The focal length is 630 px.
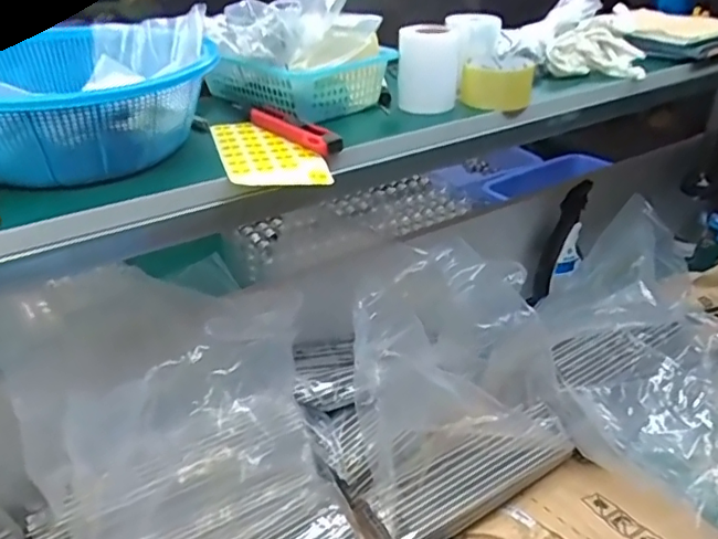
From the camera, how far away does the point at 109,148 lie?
521mm

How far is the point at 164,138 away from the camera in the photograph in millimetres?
565

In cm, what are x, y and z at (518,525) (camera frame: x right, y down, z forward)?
(19.1, 30.6, 75.0)

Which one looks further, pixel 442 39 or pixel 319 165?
pixel 442 39

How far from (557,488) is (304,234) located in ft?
1.504

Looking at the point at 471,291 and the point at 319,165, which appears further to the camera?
the point at 471,291

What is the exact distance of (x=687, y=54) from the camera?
97.9 centimetres

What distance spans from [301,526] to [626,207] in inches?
27.80

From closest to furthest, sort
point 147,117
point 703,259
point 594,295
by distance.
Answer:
point 147,117 < point 594,295 < point 703,259

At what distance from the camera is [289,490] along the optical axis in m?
0.708

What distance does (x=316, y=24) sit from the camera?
648mm

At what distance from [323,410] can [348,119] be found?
1.195 feet

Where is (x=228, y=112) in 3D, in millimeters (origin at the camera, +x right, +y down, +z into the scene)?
(-154, -185, 736)

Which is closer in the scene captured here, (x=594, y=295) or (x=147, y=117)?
(x=147, y=117)

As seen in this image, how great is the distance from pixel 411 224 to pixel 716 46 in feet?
2.068

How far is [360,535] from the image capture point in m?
0.714

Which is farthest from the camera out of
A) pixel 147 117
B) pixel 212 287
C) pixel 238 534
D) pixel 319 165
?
pixel 212 287

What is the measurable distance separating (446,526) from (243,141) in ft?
1.646

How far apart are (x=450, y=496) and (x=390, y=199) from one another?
72.0cm

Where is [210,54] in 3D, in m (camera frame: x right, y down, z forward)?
(-0.145, -0.209, 0.610)

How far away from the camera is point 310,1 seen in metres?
0.650

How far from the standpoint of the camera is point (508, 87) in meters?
0.731

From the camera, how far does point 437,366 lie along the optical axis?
692 mm
